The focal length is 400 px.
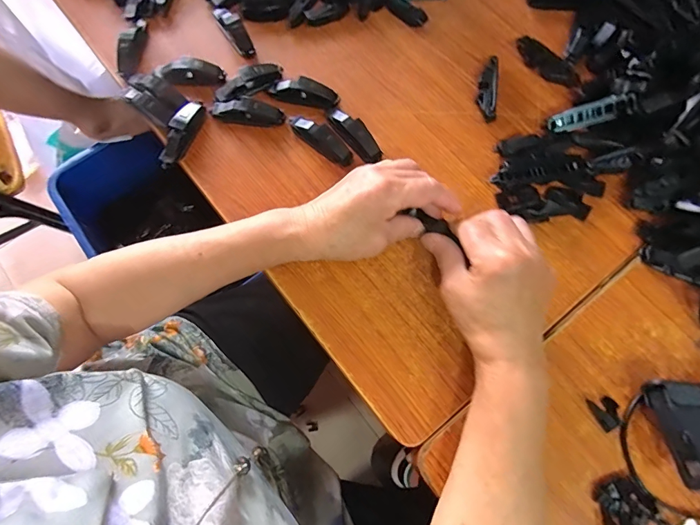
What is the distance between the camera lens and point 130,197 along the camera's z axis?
0.785m

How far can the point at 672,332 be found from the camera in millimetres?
385

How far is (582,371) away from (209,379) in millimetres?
348

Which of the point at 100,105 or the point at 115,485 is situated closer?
the point at 115,485

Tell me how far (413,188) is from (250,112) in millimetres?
200

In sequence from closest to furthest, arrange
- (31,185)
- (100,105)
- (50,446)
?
(50,446), (100,105), (31,185)

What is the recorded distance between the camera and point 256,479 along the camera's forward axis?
287 millimetres

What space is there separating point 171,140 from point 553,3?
463 mm

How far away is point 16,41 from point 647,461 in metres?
0.976

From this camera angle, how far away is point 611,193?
1.403 feet

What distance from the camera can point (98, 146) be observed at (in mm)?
726

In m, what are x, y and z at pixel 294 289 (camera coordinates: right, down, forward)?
(-0.054, 0.025, 0.372)

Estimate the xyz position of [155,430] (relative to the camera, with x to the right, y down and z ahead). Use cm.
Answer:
(-12.5, 10.7, 24.5)

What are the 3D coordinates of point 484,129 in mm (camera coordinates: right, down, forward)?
(140, -141, 438)

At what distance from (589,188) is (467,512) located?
0.328 meters

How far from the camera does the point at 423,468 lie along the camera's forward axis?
1.107 feet

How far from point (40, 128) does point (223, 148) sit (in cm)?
94.8

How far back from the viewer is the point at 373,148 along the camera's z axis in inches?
16.14

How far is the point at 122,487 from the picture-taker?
0.201 metres

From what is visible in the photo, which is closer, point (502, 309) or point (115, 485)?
point (115, 485)

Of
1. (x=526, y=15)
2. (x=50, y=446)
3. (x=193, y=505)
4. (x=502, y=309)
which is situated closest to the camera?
(x=50, y=446)

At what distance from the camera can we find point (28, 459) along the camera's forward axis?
0.585 ft

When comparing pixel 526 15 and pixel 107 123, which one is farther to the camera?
pixel 107 123
